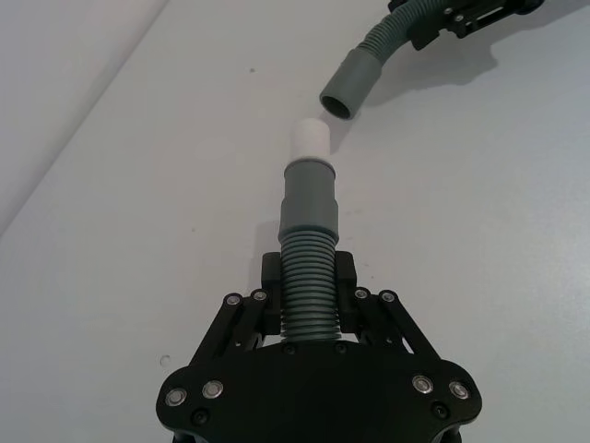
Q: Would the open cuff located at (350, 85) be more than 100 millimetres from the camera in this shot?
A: yes
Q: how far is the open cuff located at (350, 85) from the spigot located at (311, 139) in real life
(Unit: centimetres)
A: roughly 8.2 centimetres
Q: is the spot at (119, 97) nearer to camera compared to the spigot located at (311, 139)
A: no
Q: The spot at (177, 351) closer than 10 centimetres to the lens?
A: no
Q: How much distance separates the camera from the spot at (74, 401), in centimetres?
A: roughly 19.2 centimetres
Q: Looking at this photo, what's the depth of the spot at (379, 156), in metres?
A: roughly 0.253 metres
